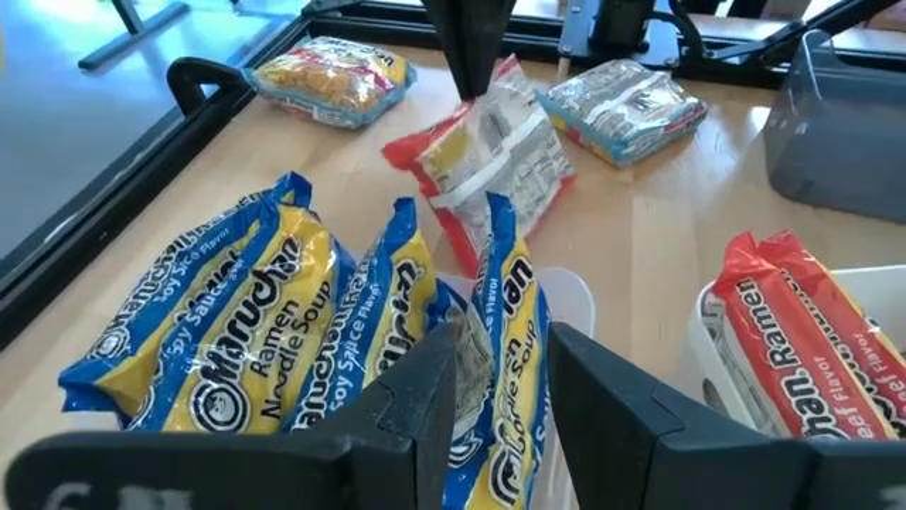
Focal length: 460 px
Question: By how much should the gripper move forward to bring its tips level with the silver-red packet at pixel [487, 149]?
Answer: About 0.204 m

